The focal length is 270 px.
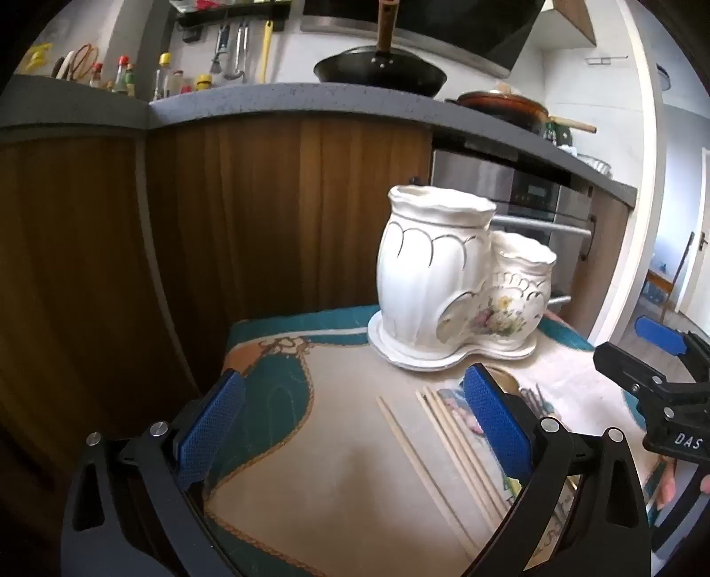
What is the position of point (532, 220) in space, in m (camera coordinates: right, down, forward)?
(0.377, -0.154, 0.479)

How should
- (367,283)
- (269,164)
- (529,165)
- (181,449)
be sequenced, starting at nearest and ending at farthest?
(181,449), (269,164), (367,283), (529,165)

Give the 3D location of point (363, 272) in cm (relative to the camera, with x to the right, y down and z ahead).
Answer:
(1.5, -3.7, 48.1)

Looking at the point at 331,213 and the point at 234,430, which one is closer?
the point at 234,430

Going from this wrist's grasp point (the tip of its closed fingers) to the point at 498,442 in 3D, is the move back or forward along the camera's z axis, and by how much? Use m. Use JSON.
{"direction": "back", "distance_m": 0.057}

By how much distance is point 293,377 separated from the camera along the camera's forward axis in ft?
0.728

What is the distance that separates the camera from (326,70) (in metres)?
0.513

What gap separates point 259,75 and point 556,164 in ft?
2.993

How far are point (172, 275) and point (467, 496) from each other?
487mm

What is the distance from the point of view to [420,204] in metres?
0.171

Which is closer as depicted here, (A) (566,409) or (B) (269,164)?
(A) (566,409)

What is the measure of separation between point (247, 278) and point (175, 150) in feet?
0.799

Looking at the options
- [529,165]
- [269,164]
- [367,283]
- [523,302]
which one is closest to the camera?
[523,302]

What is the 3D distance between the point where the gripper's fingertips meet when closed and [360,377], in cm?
10.7

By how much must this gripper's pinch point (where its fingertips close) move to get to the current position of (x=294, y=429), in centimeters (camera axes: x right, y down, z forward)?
(-4.4, 6.4, 4.7)

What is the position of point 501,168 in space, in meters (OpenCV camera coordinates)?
(0.294, -0.249, 0.451)

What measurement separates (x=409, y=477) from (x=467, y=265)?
15.0 centimetres

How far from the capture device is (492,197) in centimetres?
47.5

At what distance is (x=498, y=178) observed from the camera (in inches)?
18.04

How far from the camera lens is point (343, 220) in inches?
16.83

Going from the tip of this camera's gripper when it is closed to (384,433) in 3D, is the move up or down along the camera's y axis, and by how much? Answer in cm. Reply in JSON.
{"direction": "down", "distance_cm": 6.8}

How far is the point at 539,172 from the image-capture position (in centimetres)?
58.4

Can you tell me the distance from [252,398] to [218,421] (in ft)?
0.422

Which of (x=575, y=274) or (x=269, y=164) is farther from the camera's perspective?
(x=575, y=274)

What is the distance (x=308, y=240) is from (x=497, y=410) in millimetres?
391

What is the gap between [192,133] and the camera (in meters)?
0.298

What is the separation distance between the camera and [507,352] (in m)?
0.233
